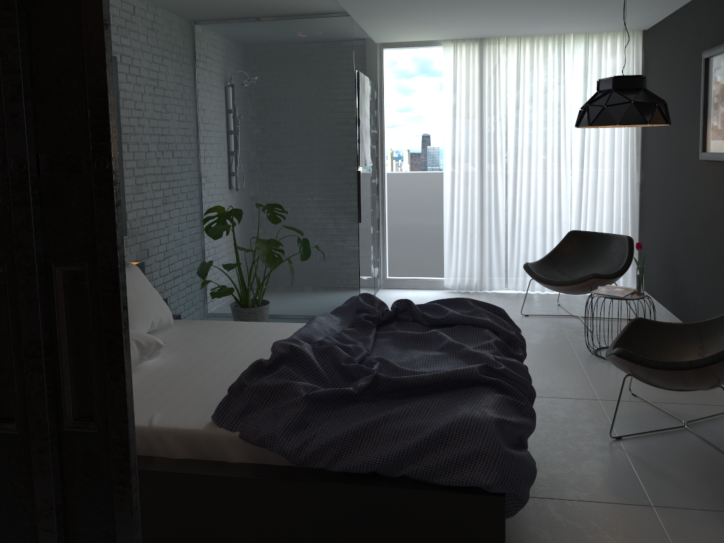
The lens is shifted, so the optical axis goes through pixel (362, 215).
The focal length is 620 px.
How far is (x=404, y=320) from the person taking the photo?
10.8ft

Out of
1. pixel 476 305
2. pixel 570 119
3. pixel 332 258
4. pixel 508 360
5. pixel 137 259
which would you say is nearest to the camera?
pixel 508 360

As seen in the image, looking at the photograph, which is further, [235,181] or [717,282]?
[235,181]

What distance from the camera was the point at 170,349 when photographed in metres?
3.24

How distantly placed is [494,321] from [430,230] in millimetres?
3271

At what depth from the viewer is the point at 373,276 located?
20.0 feet

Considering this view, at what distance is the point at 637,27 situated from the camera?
554cm

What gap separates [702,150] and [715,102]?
13.5 inches

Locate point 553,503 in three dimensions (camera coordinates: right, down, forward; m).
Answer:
(0.78, 1.17, 2.55)

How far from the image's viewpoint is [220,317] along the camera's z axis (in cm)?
549

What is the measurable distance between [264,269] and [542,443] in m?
3.02

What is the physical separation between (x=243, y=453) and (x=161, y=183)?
117 inches

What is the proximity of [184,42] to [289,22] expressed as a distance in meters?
0.89

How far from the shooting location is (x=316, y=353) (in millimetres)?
2650

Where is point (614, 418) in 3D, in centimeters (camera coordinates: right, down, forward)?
(124, 100, 307)

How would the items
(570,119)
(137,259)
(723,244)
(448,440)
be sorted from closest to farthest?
1. (448,440)
2. (723,244)
3. (137,259)
4. (570,119)

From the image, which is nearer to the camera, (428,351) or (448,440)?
(448,440)

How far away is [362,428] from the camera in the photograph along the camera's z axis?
7.16ft

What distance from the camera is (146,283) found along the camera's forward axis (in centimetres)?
354

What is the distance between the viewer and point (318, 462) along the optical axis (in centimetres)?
215

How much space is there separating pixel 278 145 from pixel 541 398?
294 cm

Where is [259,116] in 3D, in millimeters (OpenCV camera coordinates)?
(-867, -844, 5302)

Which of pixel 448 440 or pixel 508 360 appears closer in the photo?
pixel 448 440
